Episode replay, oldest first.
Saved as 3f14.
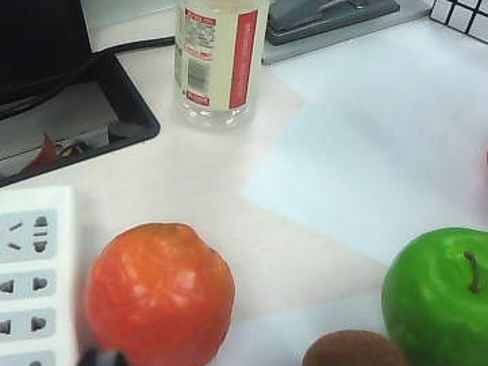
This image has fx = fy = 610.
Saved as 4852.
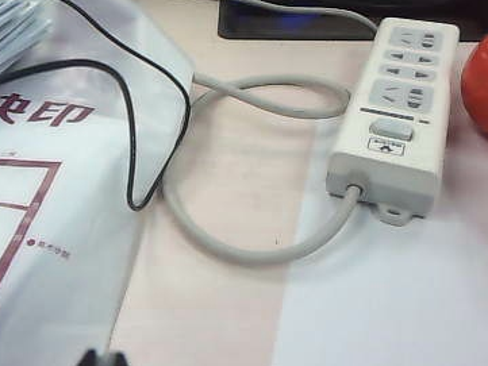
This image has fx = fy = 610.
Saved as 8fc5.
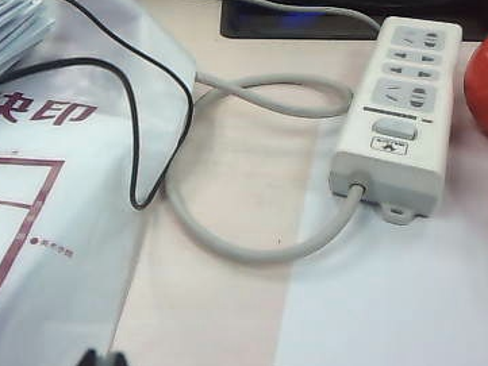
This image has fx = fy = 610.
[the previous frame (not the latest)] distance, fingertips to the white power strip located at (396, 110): 30.6 cm
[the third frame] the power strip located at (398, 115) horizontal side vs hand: right
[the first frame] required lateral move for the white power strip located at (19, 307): left
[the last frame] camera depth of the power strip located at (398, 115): 35.4 cm
